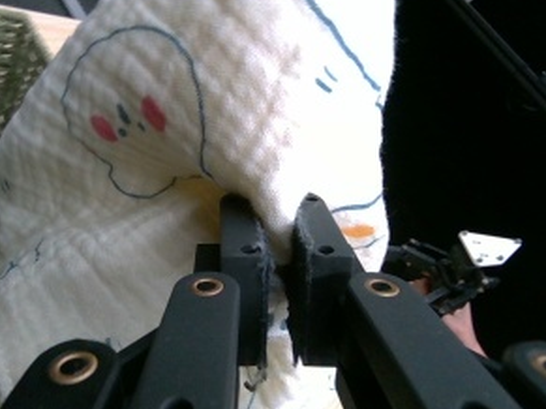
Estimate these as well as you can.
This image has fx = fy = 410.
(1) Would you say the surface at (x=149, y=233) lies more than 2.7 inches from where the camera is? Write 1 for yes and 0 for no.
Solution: 1
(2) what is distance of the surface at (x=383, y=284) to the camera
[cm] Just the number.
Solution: 7.6
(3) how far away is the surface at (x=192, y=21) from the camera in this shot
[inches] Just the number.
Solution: 4.6
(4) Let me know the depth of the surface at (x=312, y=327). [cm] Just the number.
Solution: 8.5
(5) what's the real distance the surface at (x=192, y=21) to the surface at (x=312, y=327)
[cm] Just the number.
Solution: 9.1
